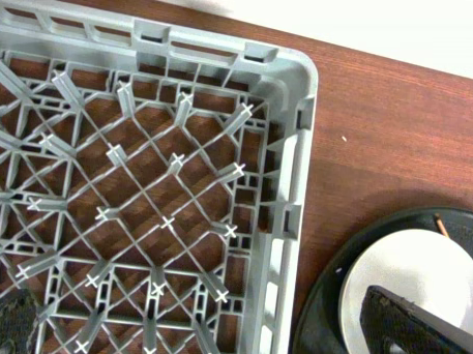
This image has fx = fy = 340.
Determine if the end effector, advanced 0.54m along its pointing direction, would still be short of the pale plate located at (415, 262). Nope
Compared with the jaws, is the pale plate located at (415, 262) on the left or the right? Right
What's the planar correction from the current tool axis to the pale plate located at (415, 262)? 0.252m right, 0.180m down
